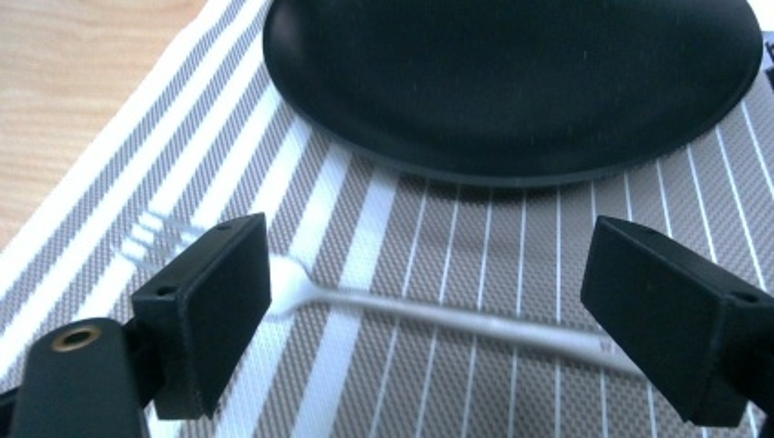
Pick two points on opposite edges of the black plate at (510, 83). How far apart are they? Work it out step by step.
Physical size ~ 16.8 cm
Edges: (280, 93), (747, 93)
Size in pixels = 747 - 280 = 467 px
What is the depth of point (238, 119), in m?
0.189
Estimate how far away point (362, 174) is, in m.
0.164
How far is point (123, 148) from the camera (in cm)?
18.4
